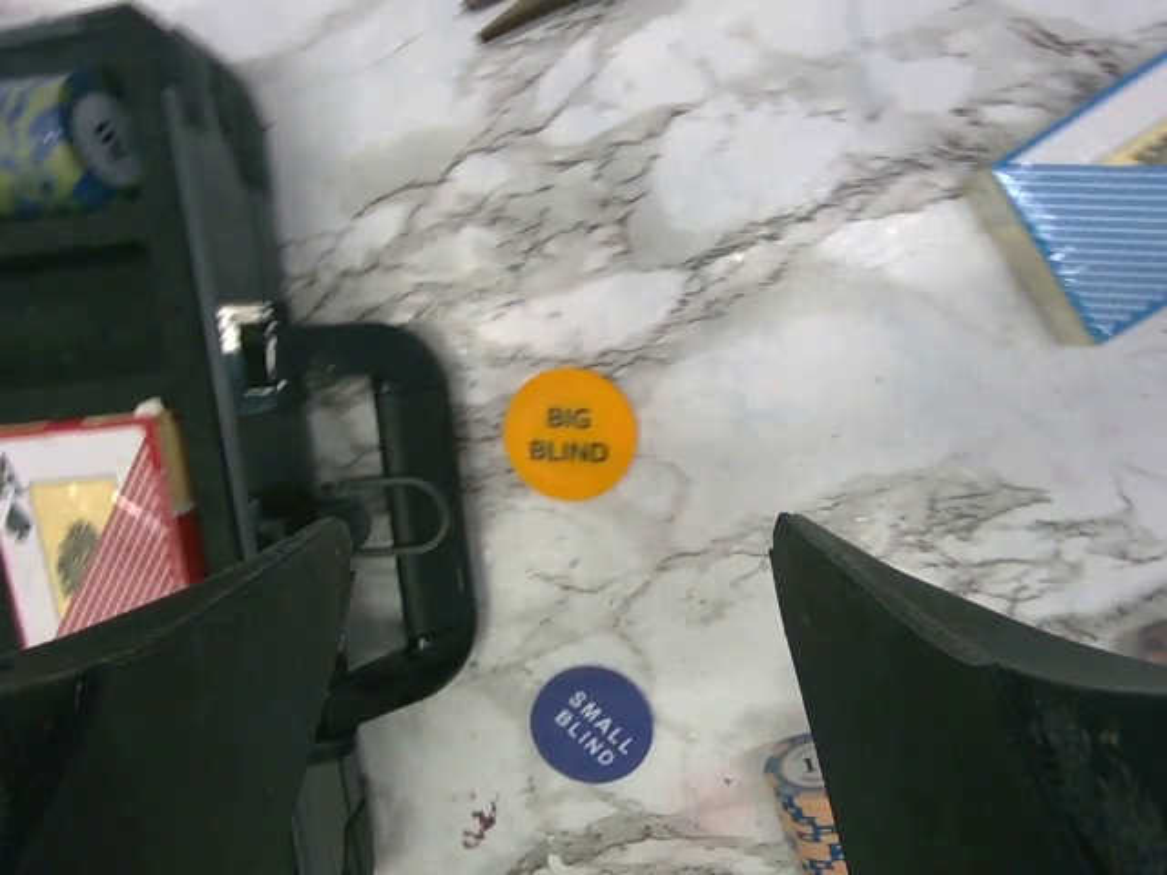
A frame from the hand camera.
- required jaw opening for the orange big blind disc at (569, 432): 5 centimeters.
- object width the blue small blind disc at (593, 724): 5 centimeters.
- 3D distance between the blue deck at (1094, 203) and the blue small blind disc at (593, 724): 24 centimeters.
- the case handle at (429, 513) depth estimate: 25 centimeters.
